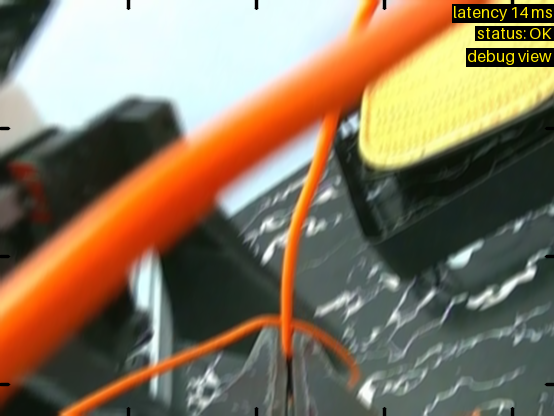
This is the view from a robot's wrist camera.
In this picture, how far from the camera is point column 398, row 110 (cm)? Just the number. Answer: 54.3
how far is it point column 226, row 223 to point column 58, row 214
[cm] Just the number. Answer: 6.1
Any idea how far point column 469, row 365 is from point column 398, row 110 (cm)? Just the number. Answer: 26.4
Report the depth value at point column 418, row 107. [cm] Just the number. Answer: 52.7
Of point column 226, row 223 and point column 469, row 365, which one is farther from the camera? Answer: point column 469, row 365
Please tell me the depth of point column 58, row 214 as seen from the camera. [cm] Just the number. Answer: 17.0
